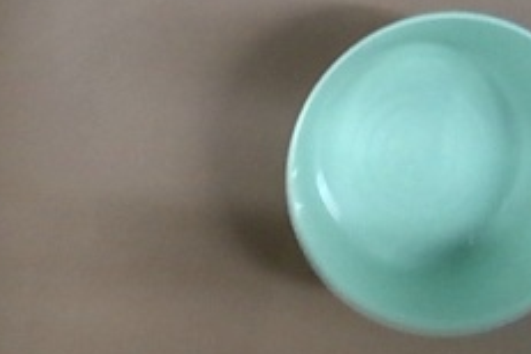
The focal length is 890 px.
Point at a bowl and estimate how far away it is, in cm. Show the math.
Pixel: (447, 159)
Opposite edges: (449, 12), (449, 334)
Size in the image = 334 - 12 = 322 px
Real size: about 12.3 cm
Depth = focal length * real size / size in the image = 890 * 12.3 / 322 = 34.0 cm
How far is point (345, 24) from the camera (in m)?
0.367
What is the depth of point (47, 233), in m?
0.373
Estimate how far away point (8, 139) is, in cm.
36.8
